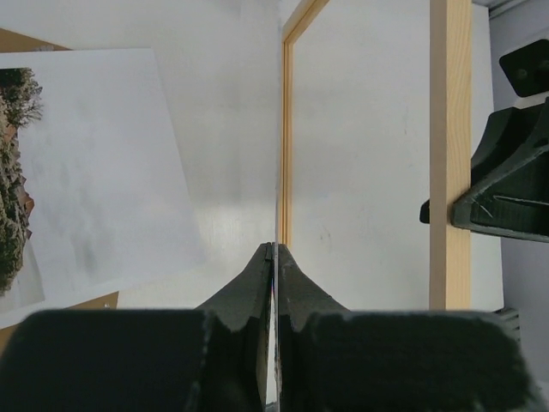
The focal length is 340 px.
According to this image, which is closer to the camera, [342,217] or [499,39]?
[342,217]

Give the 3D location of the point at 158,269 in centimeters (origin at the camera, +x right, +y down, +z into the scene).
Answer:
(-15.7, 7.6, 44.4)

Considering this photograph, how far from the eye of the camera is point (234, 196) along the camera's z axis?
0.493 meters

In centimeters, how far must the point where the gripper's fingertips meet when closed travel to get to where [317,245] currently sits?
41.5

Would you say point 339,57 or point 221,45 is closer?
point 221,45

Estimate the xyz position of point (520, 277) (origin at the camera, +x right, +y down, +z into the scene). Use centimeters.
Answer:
(59.1, 16.1, 80.8)

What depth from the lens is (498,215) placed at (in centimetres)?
21.0

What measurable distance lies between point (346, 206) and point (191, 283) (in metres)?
0.288

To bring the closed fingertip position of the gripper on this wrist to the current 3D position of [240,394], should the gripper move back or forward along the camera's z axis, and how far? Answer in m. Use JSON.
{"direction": "back", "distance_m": 0.091}

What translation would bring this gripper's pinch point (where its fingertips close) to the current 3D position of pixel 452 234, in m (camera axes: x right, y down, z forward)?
(0.113, -0.002, 0.062)

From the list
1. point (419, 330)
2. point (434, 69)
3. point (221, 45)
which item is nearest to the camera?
point (419, 330)

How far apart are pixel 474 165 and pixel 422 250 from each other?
460 millimetres

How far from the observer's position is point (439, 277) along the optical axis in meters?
0.216

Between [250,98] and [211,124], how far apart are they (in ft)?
0.243

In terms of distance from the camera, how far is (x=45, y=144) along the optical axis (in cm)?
38.9

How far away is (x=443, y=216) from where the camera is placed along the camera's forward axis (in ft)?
0.695

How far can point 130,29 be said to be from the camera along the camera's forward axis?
43.1 centimetres

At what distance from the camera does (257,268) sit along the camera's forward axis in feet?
0.364

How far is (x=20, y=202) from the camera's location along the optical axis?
0.378 metres

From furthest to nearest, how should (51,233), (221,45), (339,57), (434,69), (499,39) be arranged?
(499,39)
(339,57)
(221,45)
(51,233)
(434,69)

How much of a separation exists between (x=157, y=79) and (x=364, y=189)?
0.377m

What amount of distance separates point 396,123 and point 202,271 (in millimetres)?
445

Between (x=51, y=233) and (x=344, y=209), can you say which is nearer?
(x=51, y=233)

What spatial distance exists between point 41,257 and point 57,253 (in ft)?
0.052

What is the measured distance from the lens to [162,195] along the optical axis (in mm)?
447

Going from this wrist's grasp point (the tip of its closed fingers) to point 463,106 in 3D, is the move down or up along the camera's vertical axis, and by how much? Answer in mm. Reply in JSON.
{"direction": "up", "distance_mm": 84}

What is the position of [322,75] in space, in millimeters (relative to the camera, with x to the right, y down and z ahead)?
(75, -225, 559)
